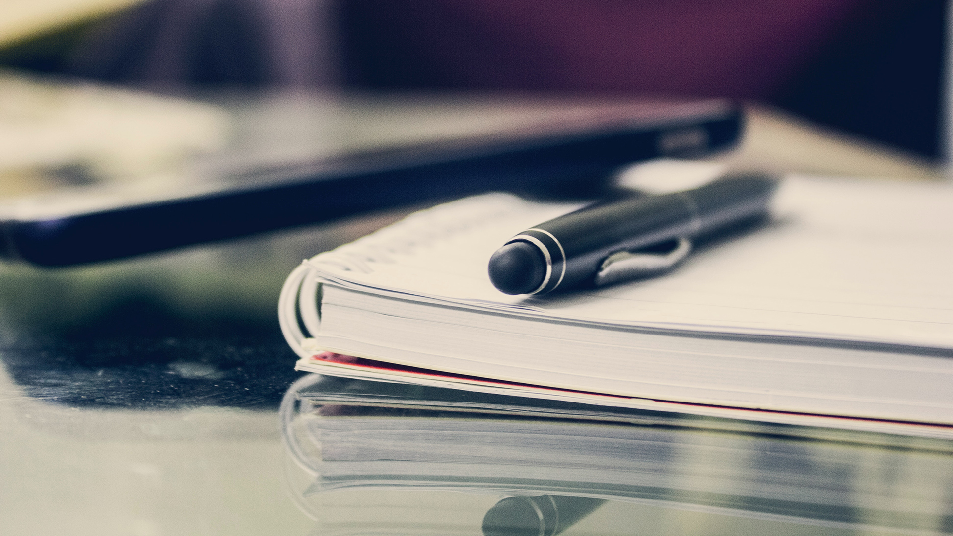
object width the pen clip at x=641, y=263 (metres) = 0.005
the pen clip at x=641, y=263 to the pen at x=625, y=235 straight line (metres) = 0.006
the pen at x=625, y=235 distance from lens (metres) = 0.197
